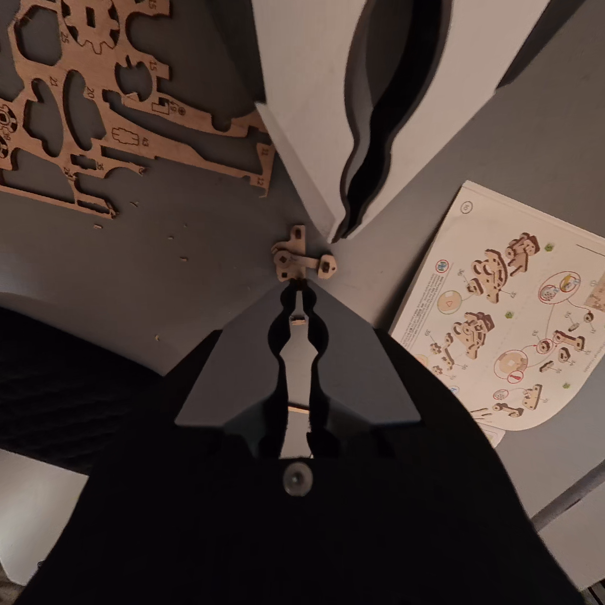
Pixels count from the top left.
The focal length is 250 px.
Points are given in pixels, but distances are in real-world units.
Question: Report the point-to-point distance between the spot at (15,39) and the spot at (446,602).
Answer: 22.6 cm

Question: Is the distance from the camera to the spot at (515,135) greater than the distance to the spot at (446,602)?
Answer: Yes

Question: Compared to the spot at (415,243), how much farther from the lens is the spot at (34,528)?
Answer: 14.2 cm

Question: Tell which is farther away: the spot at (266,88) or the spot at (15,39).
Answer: The spot at (15,39)

